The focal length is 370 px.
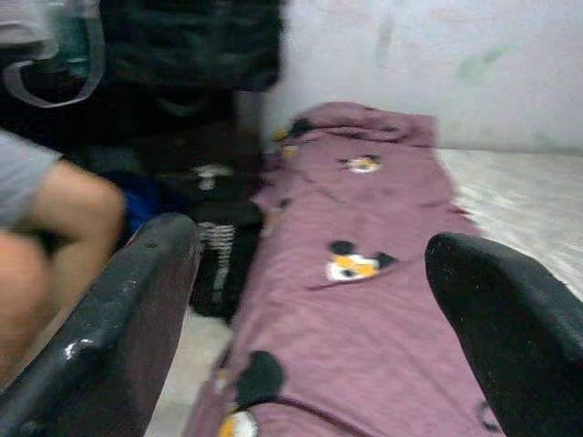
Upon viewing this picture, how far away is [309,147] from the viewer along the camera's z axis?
1.22 meters

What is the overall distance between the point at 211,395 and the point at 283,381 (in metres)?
0.53

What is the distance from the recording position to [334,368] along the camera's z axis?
0.49 metres

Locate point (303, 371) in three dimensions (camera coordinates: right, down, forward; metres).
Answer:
(0.014, 0.204, 0.483)

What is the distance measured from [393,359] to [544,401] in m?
0.48

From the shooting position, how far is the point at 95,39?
0.86m

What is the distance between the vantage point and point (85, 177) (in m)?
0.76

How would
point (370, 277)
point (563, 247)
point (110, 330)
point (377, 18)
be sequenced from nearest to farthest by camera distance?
point (110, 330) < point (370, 277) < point (563, 247) < point (377, 18)

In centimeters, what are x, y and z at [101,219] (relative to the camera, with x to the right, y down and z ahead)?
(-40.3, 0.6, 77.4)

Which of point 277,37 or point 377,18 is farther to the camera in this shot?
point 377,18

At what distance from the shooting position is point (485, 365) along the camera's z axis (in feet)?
0.25

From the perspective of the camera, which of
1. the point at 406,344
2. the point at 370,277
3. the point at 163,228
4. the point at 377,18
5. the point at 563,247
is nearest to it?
the point at 163,228

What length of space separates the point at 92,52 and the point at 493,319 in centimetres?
103.4

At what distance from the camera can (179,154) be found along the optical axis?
3.390 ft

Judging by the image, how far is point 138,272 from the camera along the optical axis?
0.07 meters

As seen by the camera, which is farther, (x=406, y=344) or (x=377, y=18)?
(x=377, y=18)

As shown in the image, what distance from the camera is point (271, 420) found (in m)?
0.44

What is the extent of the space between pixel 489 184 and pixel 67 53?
120.5cm

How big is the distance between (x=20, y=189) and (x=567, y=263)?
1.06 metres

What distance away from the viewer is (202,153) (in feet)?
3.40

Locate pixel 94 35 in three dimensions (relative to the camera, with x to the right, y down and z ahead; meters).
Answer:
(-0.461, -0.424, 0.853)

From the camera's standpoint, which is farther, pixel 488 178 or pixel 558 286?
pixel 488 178

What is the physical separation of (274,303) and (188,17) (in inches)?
26.51
